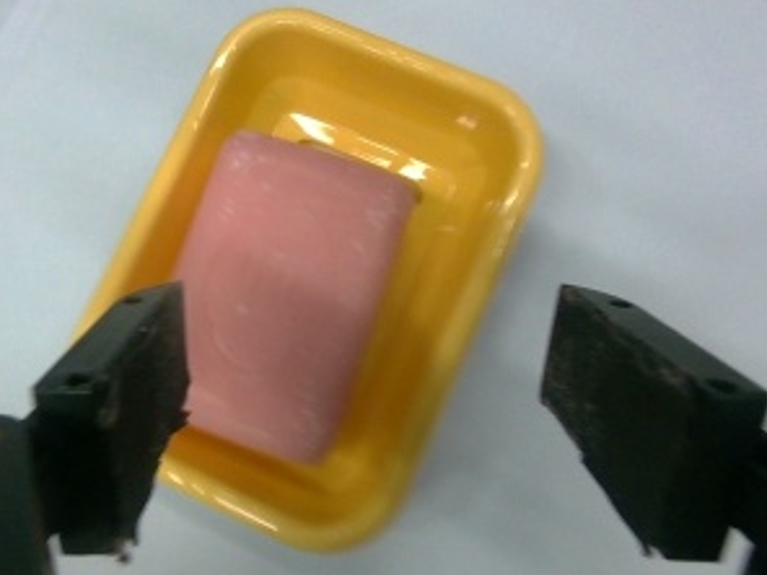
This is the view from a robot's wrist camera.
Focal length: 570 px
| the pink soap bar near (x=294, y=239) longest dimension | 75 mm |
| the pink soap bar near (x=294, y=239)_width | 50 mm |
